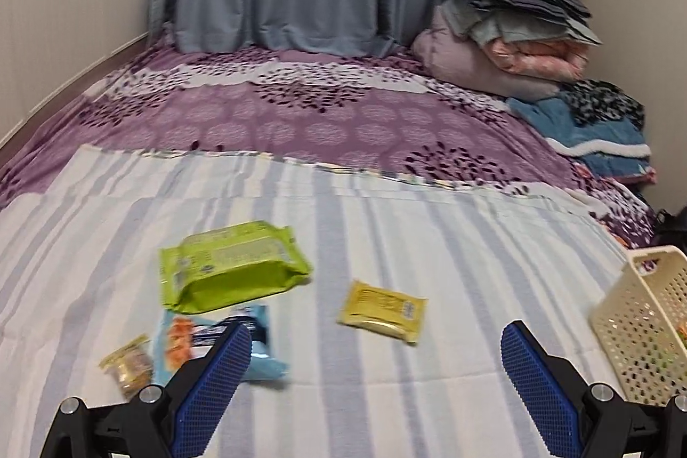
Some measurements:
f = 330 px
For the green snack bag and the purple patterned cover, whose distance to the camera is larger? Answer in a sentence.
Measured from the camera, the farther of the green snack bag and the purple patterned cover is the purple patterned cover.
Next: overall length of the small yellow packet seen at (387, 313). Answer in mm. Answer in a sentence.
Lengthwise, the small yellow packet seen at (387, 313) comes in at around 73 mm.
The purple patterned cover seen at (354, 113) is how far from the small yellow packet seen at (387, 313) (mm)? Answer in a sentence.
The vector from the small yellow packet seen at (387, 313) to the purple patterned cover seen at (354, 113) has a length of 642 mm.
